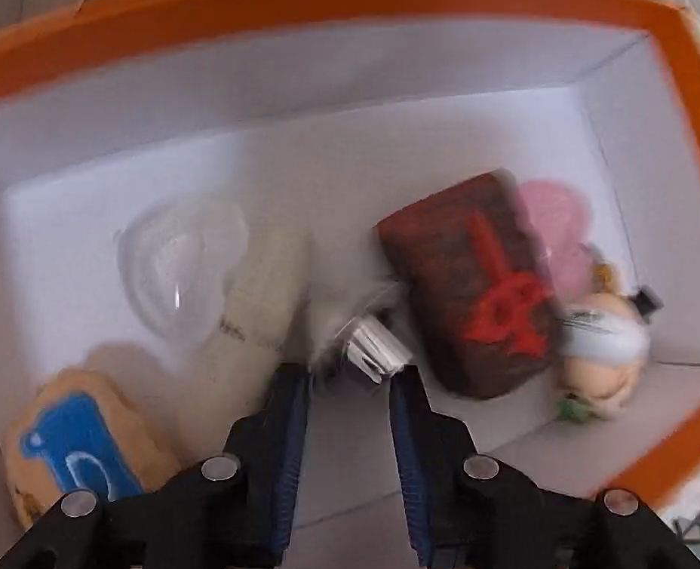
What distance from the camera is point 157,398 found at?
0.118 metres

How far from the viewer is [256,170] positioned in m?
0.129

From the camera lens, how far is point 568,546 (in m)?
0.060

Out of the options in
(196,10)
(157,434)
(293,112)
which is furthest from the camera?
(293,112)

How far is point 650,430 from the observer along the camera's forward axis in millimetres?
111

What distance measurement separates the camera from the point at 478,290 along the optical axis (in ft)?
0.375

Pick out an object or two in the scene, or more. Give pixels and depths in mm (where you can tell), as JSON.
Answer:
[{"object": "clear plastic shell", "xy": [181, 271]}, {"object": "blue-and-tan plush", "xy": [75, 450], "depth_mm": 85}, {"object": "dark red pack", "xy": [471, 285], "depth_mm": 114}]

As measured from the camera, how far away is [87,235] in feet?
0.380

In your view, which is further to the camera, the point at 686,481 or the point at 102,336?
the point at 102,336

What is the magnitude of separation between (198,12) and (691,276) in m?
0.165

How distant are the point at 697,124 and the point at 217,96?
143 mm

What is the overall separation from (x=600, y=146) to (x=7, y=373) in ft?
0.715

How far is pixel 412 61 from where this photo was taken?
113mm

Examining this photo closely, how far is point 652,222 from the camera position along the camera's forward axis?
141 mm

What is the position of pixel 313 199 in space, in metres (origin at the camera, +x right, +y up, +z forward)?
(-0.011, 0.025, 0.133)

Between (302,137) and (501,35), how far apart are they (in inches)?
2.56

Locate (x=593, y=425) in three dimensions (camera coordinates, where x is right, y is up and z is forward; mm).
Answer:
(78, -46, 130)

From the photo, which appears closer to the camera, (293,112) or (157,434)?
(157,434)
